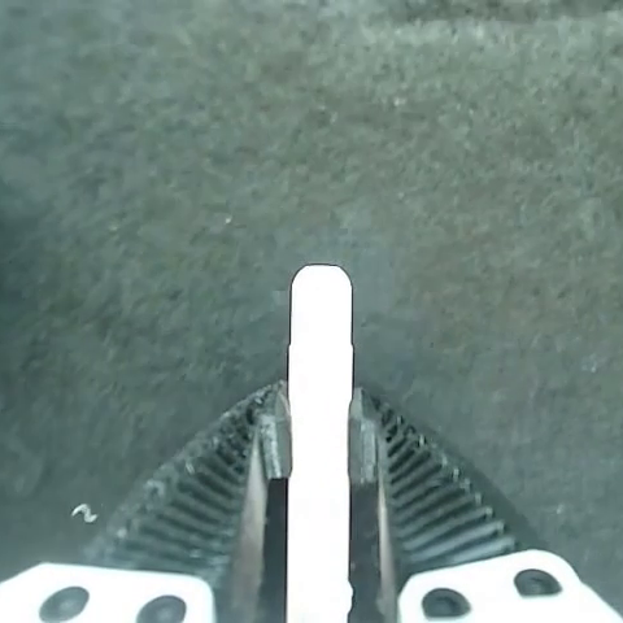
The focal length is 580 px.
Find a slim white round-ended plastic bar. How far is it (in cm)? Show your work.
Pixel: (319, 373)
Endpoints: (293, 443), (347, 444)
Apparent size = sqrt((347 - 293)^2 + (444 - 443)^2) = 54 px
Real size ≈ 1.2 cm
Distance from the camera = focal length * real size / apparent size = 580 * 1.2 / 54 = 12.9 cm
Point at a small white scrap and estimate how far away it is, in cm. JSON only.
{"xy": [83, 509], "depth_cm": 14.1}
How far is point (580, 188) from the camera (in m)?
0.123
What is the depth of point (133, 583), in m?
0.073
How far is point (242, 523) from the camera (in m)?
0.091
